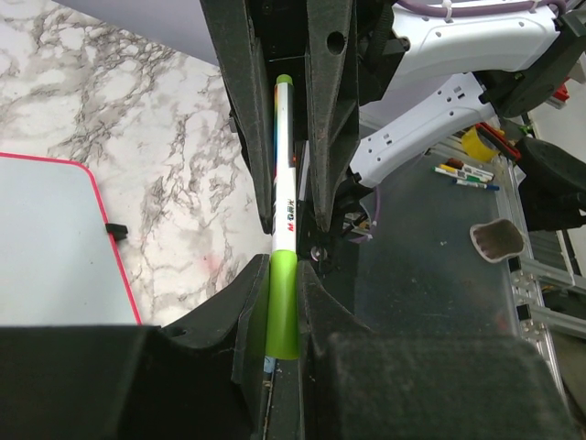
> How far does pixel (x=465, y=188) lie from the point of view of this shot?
85.6 cm
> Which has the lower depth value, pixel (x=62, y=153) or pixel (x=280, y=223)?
pixel (x=280, y=223)
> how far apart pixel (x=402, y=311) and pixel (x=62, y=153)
61.3 cm
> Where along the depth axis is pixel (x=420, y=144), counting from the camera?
48.2 cm
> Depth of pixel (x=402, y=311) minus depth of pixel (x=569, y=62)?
27.2 cm
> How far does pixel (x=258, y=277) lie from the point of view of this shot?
11.8 cm
